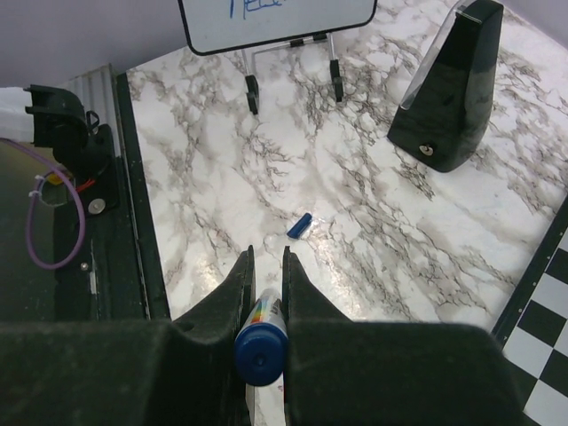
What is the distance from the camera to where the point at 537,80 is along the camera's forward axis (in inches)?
20.94

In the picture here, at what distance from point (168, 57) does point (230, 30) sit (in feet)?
1.012

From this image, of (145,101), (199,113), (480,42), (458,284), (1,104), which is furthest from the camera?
(145,101)

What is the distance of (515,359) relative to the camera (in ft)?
1.123

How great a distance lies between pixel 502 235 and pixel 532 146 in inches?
5.93

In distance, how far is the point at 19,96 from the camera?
459 millimetres

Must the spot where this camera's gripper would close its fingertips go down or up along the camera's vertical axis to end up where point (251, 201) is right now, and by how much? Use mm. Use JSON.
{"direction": "up", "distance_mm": 40}

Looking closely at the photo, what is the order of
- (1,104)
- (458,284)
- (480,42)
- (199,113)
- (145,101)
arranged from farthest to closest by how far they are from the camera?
(145,101) → (199,113) → (1,104) → (458,284) → (480,42)

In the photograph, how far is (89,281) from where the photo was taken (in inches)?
19.44

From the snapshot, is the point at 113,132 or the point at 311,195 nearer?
the point at 311,195

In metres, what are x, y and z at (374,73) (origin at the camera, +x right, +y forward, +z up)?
(0.153, 0.600, 0.245)

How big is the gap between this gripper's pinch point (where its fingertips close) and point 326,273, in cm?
30.3

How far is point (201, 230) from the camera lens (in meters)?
0.507

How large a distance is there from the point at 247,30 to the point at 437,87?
277 mm

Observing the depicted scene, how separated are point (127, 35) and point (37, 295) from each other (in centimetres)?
53.5

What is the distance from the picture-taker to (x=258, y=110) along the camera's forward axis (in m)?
0.605

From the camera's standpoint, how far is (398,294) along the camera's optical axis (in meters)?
0.413

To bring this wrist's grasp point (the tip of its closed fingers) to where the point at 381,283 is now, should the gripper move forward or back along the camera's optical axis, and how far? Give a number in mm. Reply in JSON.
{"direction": "forward", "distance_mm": 274}

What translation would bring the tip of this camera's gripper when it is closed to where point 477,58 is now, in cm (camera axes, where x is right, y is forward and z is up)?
(20.4, 20.6, 18.1)

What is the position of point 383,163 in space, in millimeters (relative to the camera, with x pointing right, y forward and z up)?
(142, 506, 74)

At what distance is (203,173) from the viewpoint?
0.558 m

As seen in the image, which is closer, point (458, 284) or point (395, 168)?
point (458, 284)

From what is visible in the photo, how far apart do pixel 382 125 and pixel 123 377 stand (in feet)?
1.829

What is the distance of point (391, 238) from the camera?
17.68 inches

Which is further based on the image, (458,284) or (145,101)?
(145,101)

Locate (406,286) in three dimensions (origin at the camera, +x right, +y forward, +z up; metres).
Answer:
(0.143, 0.416, -0.085)

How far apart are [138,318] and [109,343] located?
1.567 ft
